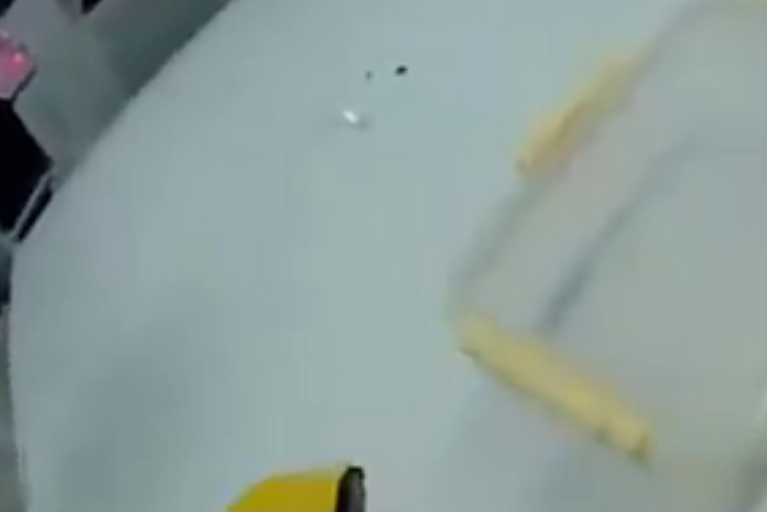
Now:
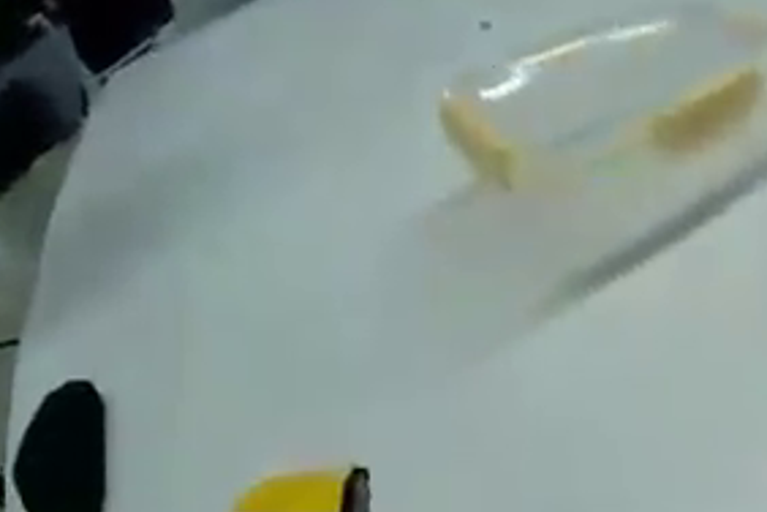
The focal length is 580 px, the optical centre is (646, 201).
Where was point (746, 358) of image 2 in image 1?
out of view
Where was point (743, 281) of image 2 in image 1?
out of view
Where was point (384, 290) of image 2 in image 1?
out of view
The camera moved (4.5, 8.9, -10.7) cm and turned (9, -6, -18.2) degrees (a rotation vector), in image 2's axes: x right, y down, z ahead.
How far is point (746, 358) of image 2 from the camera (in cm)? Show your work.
In image 1: out of view, so can't triangulate
Estimated depth ~ 22.7 cm
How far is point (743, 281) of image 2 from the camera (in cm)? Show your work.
In image 1: out of view, so can't triangulate
Estimated depth ~ 25.9 cm
